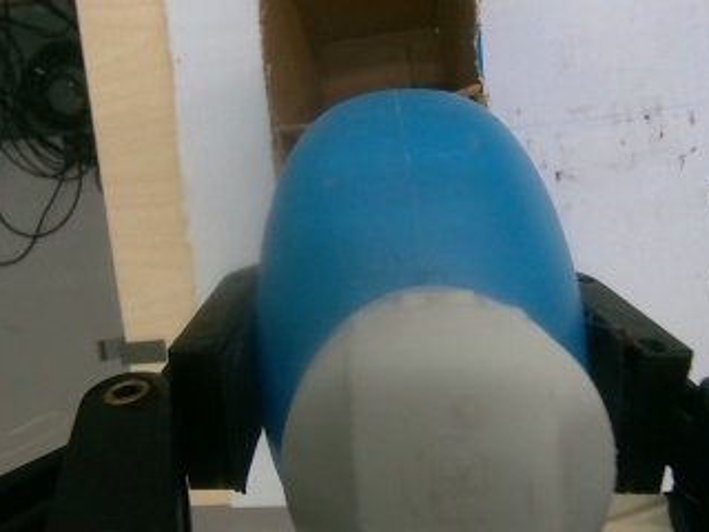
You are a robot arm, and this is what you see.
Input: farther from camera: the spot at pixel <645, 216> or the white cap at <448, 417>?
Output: the spot at pixel <645, 216>
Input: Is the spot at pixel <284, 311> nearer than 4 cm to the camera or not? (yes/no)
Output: no
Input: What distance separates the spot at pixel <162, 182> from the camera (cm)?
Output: around 42.7 cm
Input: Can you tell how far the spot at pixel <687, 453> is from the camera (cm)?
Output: around 6.9 cm
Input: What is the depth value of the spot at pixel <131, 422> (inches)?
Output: around 2.5 in
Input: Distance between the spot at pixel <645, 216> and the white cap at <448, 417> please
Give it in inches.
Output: around 14.7 in
